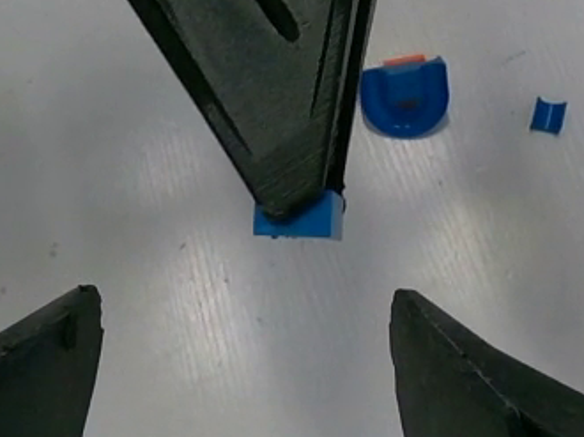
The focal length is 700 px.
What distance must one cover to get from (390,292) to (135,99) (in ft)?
0.652

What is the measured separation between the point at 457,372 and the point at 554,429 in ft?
0.072

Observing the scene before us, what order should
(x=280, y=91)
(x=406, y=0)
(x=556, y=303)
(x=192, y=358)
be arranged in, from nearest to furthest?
(x=280, y=91), (x=556, y=303), (x=192, y=358), (x=406, y=0)

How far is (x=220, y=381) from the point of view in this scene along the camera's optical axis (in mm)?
387

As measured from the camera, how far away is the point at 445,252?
15.03 inches

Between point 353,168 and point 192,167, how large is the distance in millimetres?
97

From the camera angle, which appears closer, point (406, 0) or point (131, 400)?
point (131, 400)

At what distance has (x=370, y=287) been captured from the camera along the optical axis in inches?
15.13

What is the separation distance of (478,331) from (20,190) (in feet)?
0.952

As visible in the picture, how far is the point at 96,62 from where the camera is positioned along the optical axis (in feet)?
1.469

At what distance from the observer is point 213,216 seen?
16.14 inches

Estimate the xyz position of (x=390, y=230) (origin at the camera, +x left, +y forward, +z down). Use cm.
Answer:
(-5.4, 39.0, 0.7)

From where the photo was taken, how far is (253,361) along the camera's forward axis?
0.387m

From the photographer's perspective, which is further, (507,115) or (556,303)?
(507,115)

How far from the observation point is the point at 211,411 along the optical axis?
38.4 cm

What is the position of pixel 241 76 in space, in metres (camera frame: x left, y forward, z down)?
(0.010, 0.141, -0.029)

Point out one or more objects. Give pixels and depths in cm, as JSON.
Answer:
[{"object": "small blue brick", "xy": [298, 218], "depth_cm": 14.1}]

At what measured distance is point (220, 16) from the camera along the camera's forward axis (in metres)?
0.143
